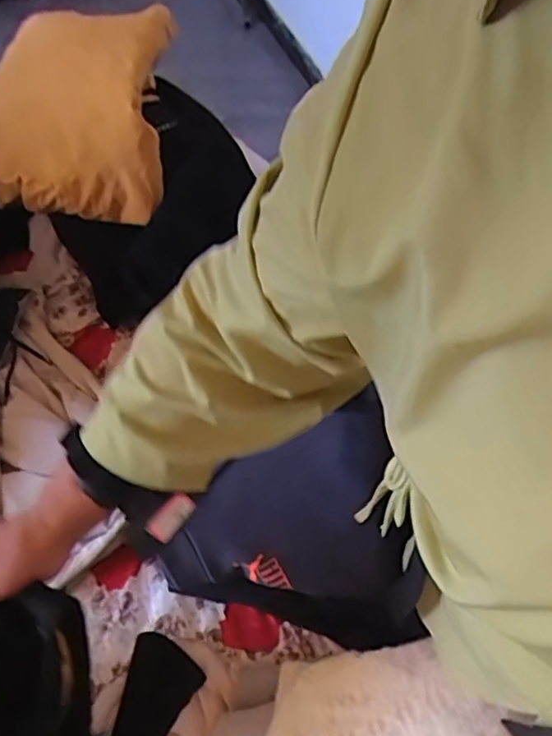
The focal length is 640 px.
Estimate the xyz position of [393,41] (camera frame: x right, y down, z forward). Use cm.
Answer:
(4.0, -11.1, 23.5)

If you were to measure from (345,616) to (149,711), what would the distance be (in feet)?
0.74

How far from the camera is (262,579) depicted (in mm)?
650

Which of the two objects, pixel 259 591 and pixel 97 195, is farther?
pixel 97 195

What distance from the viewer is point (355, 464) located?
656mm

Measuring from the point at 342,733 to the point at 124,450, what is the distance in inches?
14.05

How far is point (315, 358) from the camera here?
361mm

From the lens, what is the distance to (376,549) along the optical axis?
672 mm

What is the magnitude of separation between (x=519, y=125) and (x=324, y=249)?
89mm

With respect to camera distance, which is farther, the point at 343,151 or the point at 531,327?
the point at 343,151

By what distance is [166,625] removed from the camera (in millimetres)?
699

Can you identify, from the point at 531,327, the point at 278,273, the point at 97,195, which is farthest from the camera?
the point at 97,195

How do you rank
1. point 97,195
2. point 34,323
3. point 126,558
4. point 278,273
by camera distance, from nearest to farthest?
1. point 278,273
2. point 126,558
3. point 97,195
4. point 34,323

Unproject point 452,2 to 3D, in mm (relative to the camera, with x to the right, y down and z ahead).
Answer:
(55, -114, 217)

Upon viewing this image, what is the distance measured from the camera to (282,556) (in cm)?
65.3

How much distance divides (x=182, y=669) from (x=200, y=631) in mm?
50

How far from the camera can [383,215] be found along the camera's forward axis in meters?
0.24

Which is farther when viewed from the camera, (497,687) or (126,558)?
(126,558)

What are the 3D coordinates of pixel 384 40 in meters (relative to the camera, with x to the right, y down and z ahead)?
(0.037, -0.113, 0.238)

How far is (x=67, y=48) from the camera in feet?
2.94

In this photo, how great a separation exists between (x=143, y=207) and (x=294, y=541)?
480 mm

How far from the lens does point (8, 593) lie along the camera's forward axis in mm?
433

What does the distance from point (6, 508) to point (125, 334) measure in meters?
0.31
